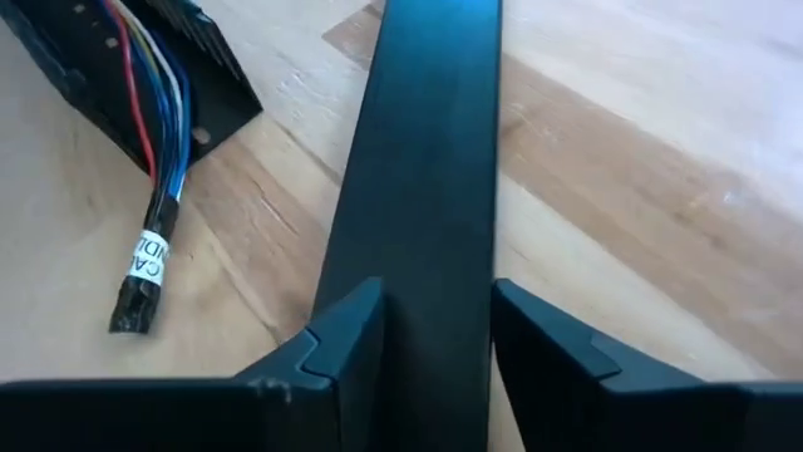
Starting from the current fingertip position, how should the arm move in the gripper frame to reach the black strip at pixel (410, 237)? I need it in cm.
left: 0.8, up: 0.9, forward: 1.8

